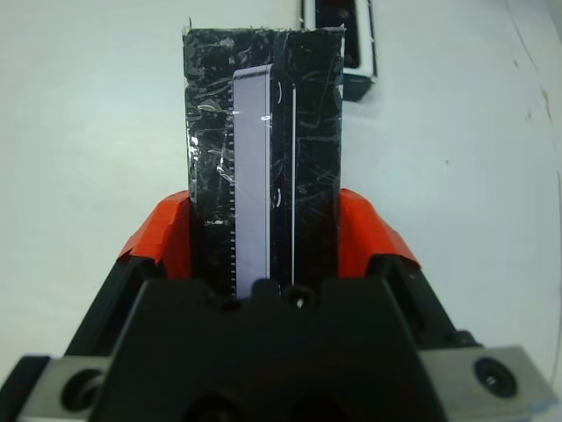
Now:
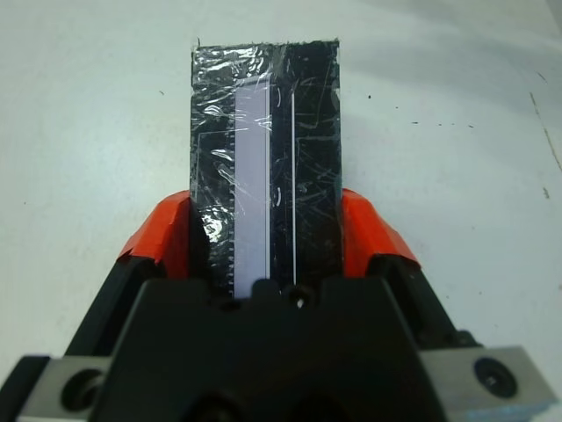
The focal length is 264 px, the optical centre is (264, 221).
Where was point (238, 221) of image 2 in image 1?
moved
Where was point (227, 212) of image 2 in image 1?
moved
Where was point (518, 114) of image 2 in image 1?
[504, 13]
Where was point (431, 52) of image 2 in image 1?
out of view
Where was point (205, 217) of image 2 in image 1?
moved
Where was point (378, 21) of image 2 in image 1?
out of view
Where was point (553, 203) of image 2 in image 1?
[529, 71]
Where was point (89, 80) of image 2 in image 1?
out of view
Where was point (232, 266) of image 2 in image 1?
moved
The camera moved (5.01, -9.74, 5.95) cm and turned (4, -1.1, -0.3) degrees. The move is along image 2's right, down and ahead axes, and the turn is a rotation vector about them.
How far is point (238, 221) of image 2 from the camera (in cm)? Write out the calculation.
Same point in image 1: it moved, so can't triangulate
Depth ~ 10.7 cm
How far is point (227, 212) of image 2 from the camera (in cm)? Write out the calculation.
Same point in image 1: it moved, so can't triangulate
Depth ~ 10.8 cm
